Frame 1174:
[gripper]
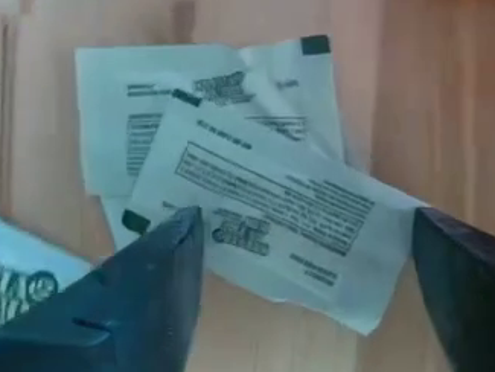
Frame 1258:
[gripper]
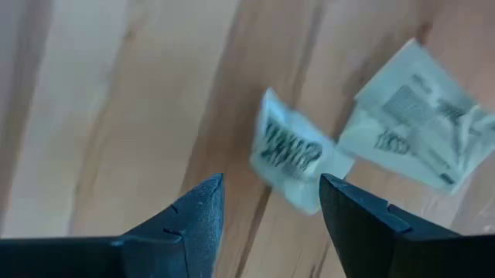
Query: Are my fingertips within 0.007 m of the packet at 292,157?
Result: no
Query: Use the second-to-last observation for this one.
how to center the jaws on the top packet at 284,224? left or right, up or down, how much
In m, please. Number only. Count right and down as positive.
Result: [-0.007, -0.004]
